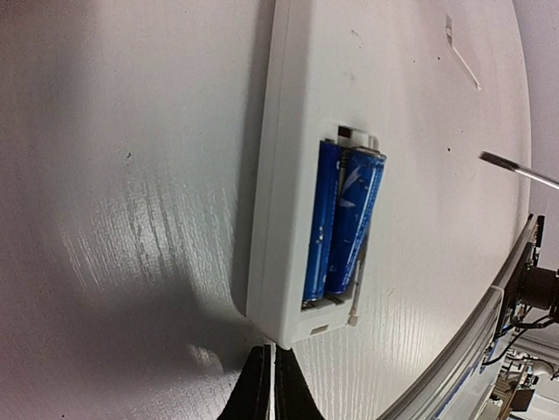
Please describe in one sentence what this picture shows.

A white, remote-like device with two blue batteries in its exposed compartment lies on a pale surface, with dark gripper tips at the bottom edge and some equipment with cables at the lower right.

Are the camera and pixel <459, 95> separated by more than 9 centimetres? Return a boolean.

True

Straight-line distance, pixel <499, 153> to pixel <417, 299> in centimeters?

Around 19.2 centimetres

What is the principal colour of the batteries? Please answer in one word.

Blue

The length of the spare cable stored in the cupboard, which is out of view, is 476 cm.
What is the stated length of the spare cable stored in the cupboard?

The stated length of the spare cable is 476 cm.

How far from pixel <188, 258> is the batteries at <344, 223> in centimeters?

Around 4.3 centimetres

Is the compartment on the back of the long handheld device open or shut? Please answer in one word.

Open

